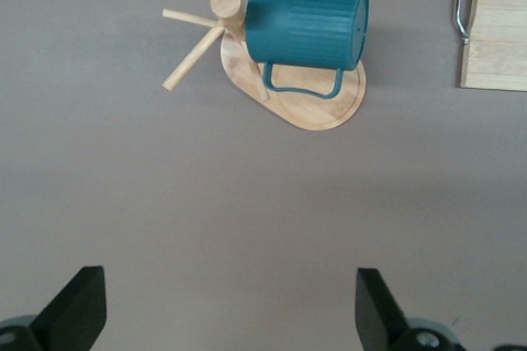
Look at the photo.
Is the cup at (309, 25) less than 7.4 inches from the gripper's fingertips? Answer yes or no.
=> no
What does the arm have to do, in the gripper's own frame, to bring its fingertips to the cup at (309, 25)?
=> 2.1 inches right; 5.4 inches up; 8.4 inches forward
